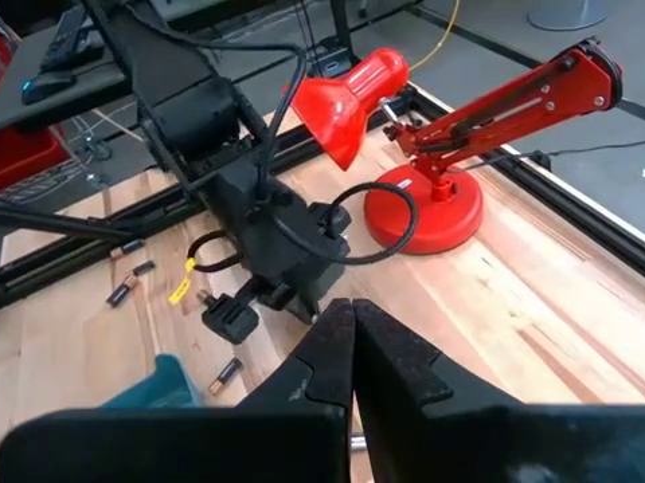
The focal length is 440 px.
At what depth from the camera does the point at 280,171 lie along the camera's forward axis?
696 millimetres

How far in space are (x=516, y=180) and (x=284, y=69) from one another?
2.443 metres

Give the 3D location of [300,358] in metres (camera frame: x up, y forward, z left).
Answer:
(-0.019, 0.071, 0.004)

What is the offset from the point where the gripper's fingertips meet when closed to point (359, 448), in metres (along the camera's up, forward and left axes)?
(-0.166, 0.278, -0.025)

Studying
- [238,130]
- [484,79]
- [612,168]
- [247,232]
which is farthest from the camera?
[484,79]

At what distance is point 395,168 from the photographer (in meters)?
0.597

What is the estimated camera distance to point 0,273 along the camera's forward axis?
0.655 meters

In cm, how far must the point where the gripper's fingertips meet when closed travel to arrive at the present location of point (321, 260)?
24.9

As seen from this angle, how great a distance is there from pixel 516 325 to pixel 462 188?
0.597 feet

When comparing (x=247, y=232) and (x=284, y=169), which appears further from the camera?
(x=284, y=169)

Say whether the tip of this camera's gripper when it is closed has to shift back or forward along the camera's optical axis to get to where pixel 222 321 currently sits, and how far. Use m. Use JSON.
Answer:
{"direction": "forward", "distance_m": 0.283}

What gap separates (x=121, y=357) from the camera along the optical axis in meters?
0.521

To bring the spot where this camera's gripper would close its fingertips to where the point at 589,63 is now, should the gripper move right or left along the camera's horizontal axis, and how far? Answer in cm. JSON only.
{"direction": "right", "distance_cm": 17.2}

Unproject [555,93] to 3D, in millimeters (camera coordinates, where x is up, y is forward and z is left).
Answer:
(112, 329, -175)

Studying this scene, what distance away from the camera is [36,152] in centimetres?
214.8

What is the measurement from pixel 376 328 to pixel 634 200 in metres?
1.850

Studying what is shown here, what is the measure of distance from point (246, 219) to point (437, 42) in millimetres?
2853

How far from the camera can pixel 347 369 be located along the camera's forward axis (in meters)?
0.068

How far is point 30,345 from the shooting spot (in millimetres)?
571

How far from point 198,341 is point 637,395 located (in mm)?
438

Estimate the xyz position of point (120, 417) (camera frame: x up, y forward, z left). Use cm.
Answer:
(-1.4, 3.3, 1.6)

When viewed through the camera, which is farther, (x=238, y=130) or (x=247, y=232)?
(x=238, y=130)

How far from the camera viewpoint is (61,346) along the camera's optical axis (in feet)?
1.825

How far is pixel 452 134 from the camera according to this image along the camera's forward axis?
1.446 feet

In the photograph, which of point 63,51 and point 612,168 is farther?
point 612,168

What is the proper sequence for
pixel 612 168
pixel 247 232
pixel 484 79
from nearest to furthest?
pixel 247 232 → pixel 612 168 → pixel 484 79

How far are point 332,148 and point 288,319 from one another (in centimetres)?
20.5
